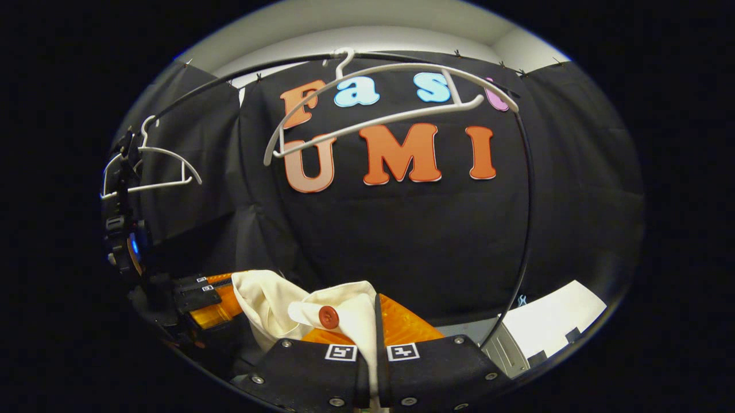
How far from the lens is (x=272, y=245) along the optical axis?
0.900 meters

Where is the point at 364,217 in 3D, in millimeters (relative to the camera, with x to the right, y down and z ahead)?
(-19, 33, 848)

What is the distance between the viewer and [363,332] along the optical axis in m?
0.083

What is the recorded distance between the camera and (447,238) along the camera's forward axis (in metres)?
0.798

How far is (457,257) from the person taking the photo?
797 millimetres

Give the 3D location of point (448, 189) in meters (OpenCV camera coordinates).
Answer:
(0.369, -0.111, 0.783)

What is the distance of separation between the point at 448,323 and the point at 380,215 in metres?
0.884

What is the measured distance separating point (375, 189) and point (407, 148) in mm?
264

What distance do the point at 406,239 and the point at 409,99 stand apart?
0.818 metres

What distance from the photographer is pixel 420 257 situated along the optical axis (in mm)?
824

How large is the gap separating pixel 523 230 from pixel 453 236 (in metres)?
0.468

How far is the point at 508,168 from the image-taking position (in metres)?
0.742

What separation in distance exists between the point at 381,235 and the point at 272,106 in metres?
1.020

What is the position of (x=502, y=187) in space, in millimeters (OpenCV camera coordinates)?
(685, -137, 750)

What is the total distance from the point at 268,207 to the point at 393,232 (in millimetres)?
675

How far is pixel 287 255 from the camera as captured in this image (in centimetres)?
93.4

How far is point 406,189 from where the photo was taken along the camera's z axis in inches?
31.72

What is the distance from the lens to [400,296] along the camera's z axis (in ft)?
2.851
